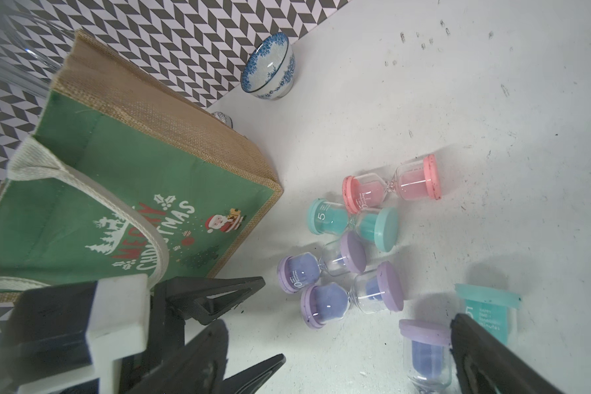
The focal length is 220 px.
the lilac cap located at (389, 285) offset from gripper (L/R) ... Right: 5.7 cm.
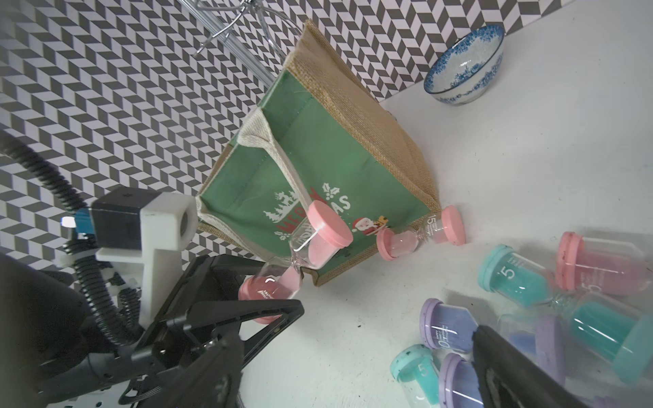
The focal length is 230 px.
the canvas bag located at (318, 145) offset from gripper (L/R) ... Left: 2.7 cm.
